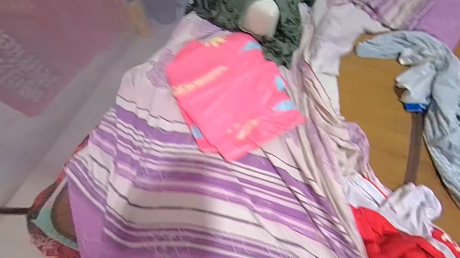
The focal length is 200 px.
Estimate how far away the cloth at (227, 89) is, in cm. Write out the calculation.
Opposite edges: (191, 40), (249, 152)
True size ≈ 40.6 cm
Size in the image = √((249 - 191)² + (152 - 40)²) = 126 px
Distance = focal length · true size / size in the image = 200 · 40.6 / 126 = 64.4 cm
